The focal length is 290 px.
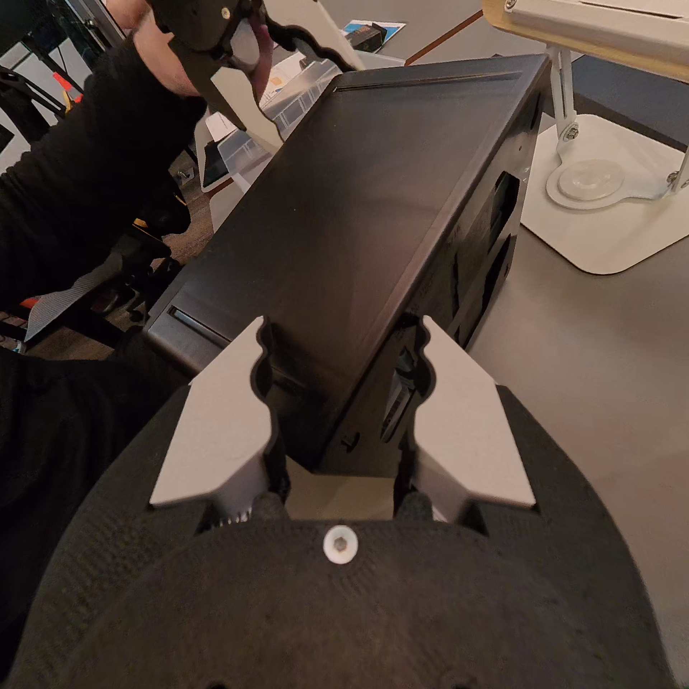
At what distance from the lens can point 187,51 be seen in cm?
22.5

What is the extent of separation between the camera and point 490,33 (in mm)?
542

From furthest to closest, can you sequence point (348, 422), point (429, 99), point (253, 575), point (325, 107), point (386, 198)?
point (325, 107) → point (429, 99) → point (386, 198) → point (348, 422) → point (253, 575)

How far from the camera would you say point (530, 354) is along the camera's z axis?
0.299 meters

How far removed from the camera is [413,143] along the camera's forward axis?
0.175 metres

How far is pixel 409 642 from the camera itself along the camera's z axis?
1.56 inches

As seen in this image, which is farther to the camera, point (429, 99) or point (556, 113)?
point (556, 113)

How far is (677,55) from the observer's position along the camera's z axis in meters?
0.185

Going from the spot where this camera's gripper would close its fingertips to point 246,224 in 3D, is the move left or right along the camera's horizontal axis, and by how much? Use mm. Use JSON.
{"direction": "left", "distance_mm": 66}

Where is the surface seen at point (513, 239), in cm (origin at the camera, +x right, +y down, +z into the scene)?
(16.4, -10.2, 28.1)

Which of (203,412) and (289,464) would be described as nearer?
(203,412)

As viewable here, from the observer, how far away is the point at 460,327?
246 millimetres

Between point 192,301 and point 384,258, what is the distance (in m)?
0.120

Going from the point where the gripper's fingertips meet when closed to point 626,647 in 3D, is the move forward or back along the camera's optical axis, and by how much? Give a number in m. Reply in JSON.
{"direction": "back", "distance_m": 0.110}

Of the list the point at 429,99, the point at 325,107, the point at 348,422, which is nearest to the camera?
the point at 348,422

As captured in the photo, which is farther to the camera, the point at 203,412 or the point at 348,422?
the point at 348,422

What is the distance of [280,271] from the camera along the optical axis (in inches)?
6.55

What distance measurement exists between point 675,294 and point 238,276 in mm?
391

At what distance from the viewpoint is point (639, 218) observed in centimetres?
31.0

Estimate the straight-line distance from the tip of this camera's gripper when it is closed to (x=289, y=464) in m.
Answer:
0.259

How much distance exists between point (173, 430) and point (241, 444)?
19mm

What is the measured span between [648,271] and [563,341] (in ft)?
0.359

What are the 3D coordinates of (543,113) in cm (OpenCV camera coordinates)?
(29.1, -33.7, 42.2)

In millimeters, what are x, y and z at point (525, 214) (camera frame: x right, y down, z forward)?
(227, -163, 362)

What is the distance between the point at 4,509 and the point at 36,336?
393 millimetres

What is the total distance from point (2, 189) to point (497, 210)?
513 mm

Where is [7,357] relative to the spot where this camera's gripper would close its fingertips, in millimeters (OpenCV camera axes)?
(-376, 29, 170)
